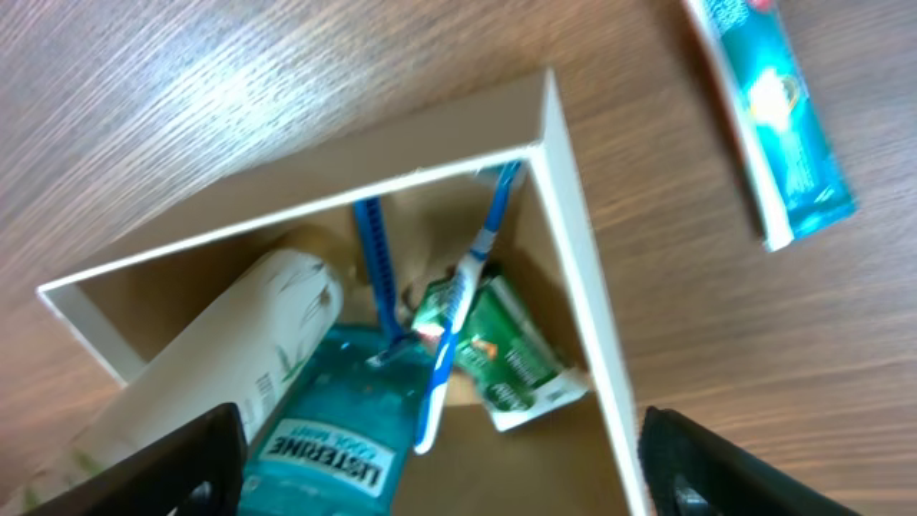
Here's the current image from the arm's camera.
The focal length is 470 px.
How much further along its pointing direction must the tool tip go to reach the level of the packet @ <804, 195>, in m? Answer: Around 0.108 m.
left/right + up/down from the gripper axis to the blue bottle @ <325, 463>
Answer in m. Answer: 0.057 m to the left, 0.098 m down.
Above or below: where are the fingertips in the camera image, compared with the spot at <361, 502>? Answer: Above.
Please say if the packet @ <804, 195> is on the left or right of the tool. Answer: Right.
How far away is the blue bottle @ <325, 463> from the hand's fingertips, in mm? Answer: Around 137 mm.
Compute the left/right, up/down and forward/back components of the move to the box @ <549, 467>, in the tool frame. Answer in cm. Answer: 4.9 cm to the right, 13.0 cm down, 10.3 cm forward.
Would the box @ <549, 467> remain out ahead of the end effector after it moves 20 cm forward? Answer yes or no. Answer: No.
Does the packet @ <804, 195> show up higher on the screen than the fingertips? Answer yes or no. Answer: Yes.
